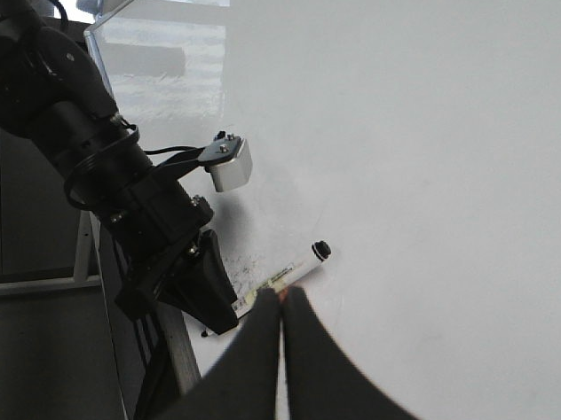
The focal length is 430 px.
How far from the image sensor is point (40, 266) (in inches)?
48.43

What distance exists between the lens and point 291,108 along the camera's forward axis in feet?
1.536

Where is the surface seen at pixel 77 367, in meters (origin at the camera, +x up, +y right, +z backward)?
(-0.431, -0.556, -1.217)

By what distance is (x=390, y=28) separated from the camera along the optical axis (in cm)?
45.9

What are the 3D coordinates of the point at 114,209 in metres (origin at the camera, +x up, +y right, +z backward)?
(0.000, -0.114, -0.301)

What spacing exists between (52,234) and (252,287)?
971 millimetres

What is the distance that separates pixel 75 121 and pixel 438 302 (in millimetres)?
274

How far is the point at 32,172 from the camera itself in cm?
100.2

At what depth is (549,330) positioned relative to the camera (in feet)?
0.888

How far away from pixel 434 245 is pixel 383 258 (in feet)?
0.127

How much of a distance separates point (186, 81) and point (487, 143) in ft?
1.290

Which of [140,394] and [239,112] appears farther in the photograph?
[140,394]

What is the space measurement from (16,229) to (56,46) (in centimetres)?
99.5

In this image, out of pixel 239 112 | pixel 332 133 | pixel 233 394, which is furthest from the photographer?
pixel 239 112

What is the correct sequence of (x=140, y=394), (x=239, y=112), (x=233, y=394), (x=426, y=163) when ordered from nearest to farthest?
1. (x=233, y=394)
2. (x=426, y=163)
3. (x=239, y=112)
4. (x=140, y=394)

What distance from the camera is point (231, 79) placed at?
542mm

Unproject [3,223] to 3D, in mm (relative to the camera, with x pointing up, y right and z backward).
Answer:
(-33, -679, -1081)

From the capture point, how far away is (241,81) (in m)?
0.531

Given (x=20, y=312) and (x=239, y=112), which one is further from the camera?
(x=20, y=312)

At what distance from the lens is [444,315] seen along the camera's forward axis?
302 millimetres

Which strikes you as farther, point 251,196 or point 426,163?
point 251,196

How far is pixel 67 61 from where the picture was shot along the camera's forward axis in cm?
28.0

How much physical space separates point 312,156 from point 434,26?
180 mm
